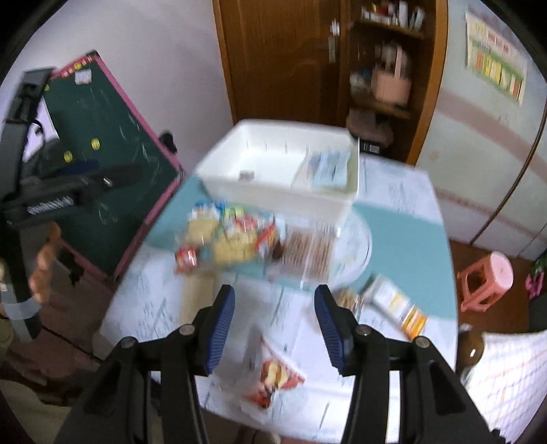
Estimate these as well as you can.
1. What's the depth of the yellow-white packet seen at (397, 304) in this frame in cm? Answer in JSON.
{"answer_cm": 26.6}
2. How much deeper does the spot seen at (325, 167) sit in the image than the spot seen at (308, 253) in cm? Answer in JSON.
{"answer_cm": 12.7}
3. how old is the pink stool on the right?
Can't tell the stool's age from a photo.
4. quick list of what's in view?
table, white bin, snack packets, chalkboard, wooden cabinet, pink stool, black robot arm
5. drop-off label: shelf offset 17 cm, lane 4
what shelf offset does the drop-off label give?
17 cm
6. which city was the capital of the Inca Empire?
Cusco was the capital of the Inca Empire.
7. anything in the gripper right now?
no, nothing
